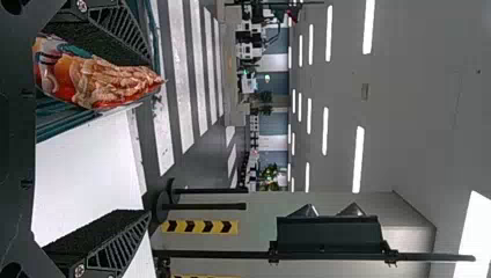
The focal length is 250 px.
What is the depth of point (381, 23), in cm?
340.2
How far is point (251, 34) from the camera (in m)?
9.129
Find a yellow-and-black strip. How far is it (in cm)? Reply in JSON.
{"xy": [198, 227], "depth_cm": 253.9}
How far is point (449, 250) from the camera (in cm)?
219.2
